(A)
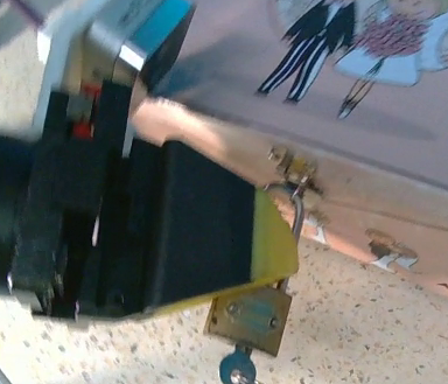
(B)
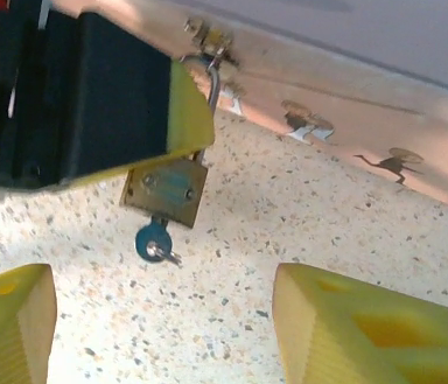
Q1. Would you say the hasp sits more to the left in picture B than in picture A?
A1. yes

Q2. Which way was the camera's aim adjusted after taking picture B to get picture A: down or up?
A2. up

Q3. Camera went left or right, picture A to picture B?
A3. right

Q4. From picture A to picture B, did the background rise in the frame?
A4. yes

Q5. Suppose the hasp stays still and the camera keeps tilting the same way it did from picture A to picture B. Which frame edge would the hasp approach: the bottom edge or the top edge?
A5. the top edge

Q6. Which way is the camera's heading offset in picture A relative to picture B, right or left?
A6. left

